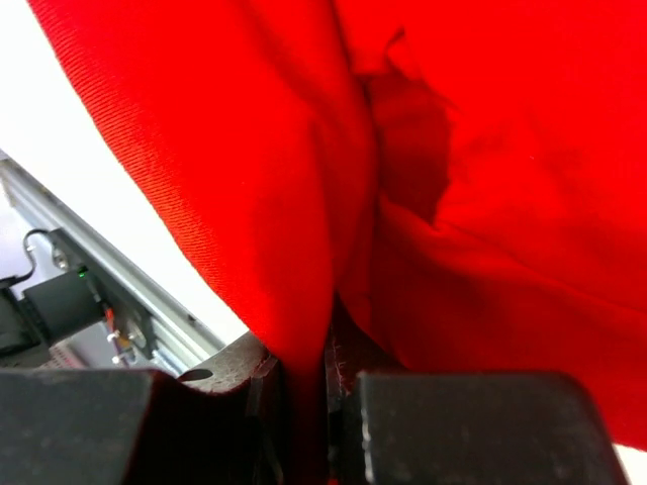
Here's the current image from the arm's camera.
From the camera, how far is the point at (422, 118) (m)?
Around 0.107 metres.
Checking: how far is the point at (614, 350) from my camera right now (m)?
Around 0.096 metres.
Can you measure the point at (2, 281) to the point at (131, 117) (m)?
Around 0.387 metres.
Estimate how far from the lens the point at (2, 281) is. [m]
Around 0.362 metres.
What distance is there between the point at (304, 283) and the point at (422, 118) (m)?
Around 0.054 metres.
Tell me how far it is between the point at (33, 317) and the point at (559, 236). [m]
Around 0.433 metres.
